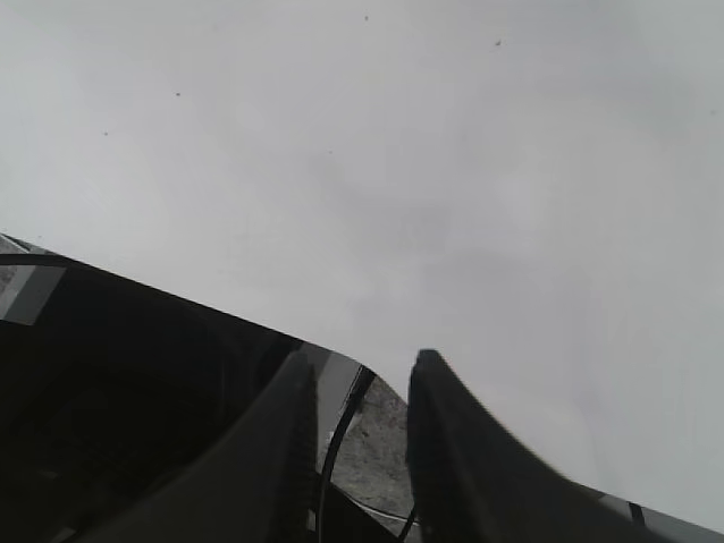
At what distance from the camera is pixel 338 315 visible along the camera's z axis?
0.740 feet

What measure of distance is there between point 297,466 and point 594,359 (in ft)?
0.517

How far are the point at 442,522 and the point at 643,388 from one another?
165mm

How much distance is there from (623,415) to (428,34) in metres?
0.168

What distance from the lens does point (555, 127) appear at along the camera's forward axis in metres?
0.170

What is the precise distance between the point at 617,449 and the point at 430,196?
0.461 ft

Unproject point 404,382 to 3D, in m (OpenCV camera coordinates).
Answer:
(0.018, 0.047, 0.240)

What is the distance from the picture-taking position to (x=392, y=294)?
0.215 metres

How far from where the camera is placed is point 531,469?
76 millimetres

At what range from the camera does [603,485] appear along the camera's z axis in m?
0.253

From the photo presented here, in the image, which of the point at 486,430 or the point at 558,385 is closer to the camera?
the point at 486,430

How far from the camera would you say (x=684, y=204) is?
177 mm

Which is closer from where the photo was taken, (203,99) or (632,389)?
(203,99)

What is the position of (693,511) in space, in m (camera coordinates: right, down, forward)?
(0.148, 0.107, 0.253)

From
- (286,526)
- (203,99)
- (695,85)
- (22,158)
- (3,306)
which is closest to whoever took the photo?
(286,526)

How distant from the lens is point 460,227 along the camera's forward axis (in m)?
0.195

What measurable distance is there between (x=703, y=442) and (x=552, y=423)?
0.059 meters

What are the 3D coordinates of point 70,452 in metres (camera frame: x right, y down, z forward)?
(-0.203, 0.127, 0.398)

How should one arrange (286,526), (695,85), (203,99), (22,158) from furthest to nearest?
(22,158) → (203,99) → (695,85) → (286,526)

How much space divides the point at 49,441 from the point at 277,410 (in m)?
0.385

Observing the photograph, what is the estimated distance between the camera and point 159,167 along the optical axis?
0.661ft

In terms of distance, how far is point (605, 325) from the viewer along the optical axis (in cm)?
20.7

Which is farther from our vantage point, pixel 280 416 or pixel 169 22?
pixel 169 22
